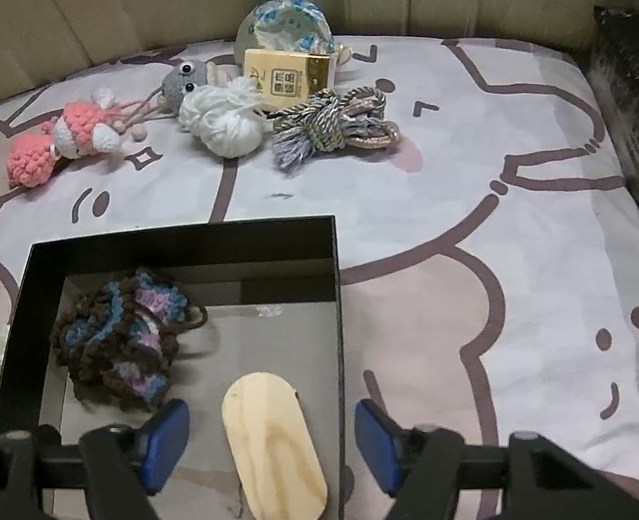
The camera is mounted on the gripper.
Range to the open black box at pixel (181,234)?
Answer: 25.3 cm
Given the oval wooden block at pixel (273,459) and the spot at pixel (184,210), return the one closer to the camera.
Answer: the oval wooden block at pixel (273,459)
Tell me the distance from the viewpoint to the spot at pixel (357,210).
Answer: 32.2 cm
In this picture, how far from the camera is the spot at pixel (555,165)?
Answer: 33.3 cm
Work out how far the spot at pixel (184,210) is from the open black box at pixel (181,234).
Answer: 8.7 cm
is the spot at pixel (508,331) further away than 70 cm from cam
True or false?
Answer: false
